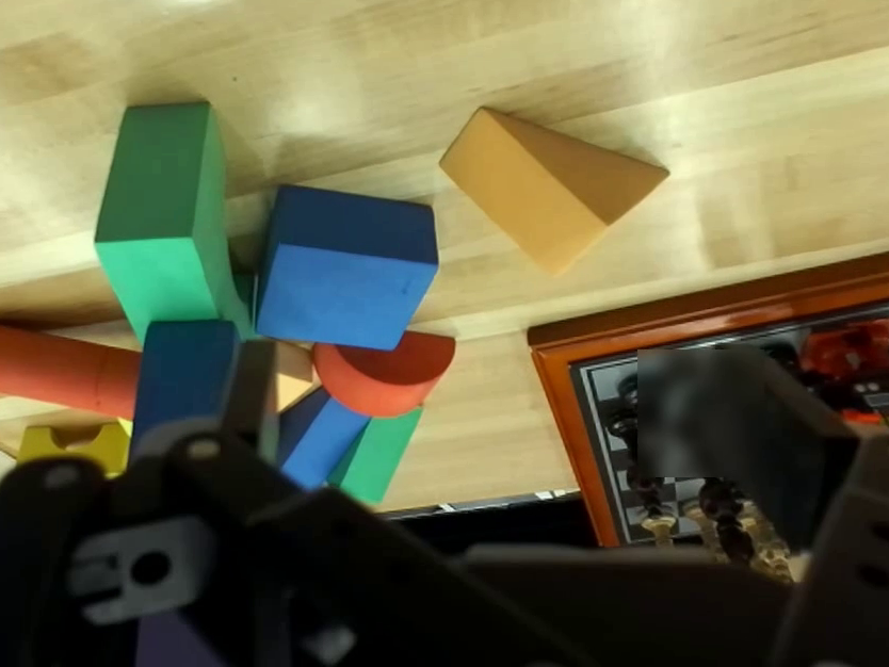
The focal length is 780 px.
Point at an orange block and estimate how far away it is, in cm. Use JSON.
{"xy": [554, 185], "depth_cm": 32.1}
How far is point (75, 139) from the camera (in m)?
0.338
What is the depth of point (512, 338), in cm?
47.2
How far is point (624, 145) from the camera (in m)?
0.348
